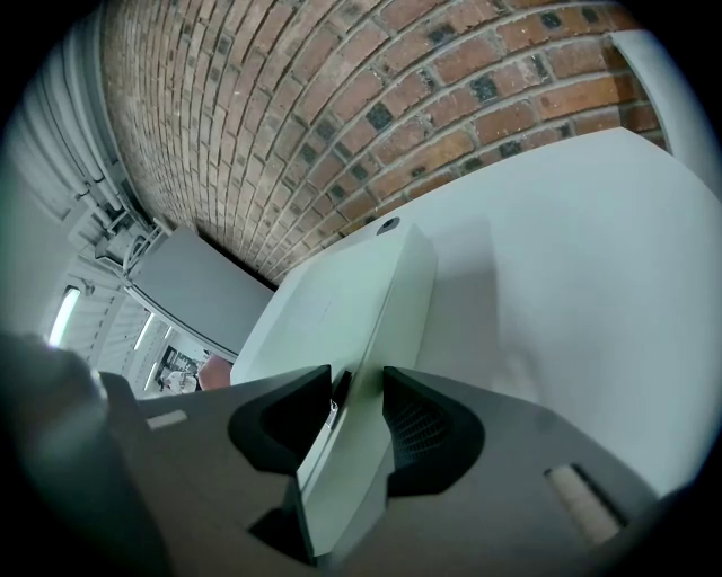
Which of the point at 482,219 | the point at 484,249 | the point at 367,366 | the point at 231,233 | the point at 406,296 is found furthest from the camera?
the point at 231,233

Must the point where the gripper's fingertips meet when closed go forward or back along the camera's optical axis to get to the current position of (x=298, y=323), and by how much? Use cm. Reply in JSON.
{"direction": "forward", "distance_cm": 5.7}

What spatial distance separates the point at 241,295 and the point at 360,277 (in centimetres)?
114.8

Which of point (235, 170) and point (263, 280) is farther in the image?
point (263, 280)

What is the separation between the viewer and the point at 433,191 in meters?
0.30

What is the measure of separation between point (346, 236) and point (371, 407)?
50.2 cm

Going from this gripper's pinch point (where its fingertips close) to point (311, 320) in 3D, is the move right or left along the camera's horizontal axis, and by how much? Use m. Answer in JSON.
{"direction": "left", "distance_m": 0.038}

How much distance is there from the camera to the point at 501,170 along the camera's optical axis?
18.7 cm

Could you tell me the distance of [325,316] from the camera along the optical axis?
145 millimetres

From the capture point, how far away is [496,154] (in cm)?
20.9

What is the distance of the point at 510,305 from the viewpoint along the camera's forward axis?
108 mm

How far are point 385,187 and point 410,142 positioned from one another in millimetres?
115

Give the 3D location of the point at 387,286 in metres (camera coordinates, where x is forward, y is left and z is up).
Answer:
(0.124, -0.020, 0.000)

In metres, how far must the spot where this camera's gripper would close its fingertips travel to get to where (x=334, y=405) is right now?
0.03

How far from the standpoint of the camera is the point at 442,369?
4.76 inches

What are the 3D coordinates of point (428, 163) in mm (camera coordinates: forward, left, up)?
(279, -132, 240)

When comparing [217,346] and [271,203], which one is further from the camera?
[217,346]

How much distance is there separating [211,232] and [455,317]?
1.37 m

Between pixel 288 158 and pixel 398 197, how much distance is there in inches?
11.81

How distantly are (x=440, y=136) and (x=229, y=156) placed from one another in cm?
59.4

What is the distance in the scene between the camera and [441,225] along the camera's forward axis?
0.22 meters

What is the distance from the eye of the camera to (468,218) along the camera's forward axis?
0.629ft

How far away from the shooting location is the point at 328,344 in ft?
0.41

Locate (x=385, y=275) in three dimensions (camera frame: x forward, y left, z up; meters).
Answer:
(0.131, -0.019, 0.008)

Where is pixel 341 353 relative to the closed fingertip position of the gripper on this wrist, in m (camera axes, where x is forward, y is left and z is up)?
(0.009, 0.007, 0.006)

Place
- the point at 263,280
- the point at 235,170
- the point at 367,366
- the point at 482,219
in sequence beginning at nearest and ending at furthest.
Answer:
the point at 367,366 → the point at 482,219 → the point at 235,170 → the point at 263,280

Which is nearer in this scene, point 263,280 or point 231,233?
point 231,233
